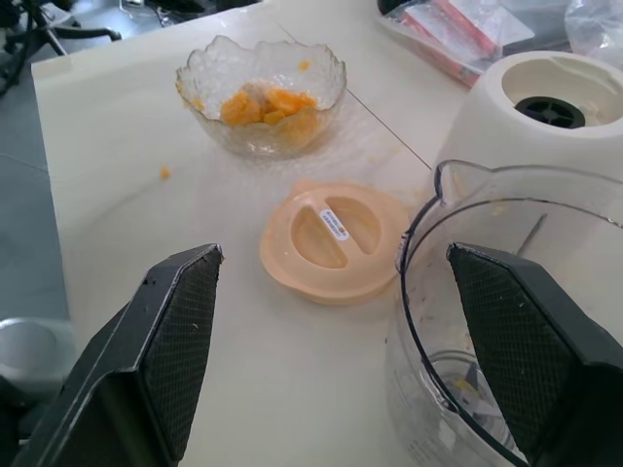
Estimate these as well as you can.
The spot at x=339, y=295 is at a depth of 30.2 cm.
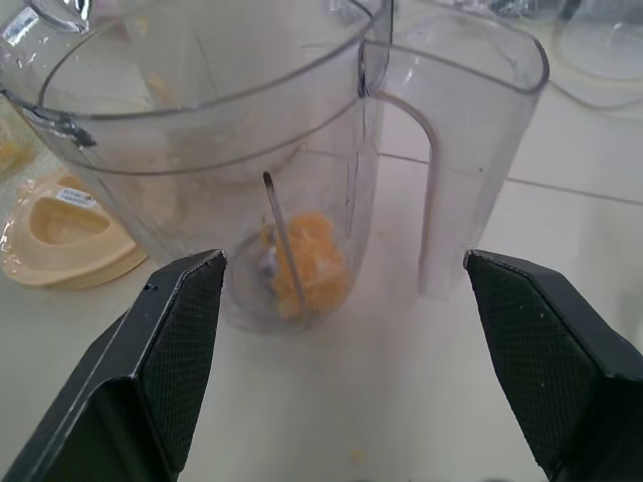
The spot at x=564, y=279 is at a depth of 7.4 cm.
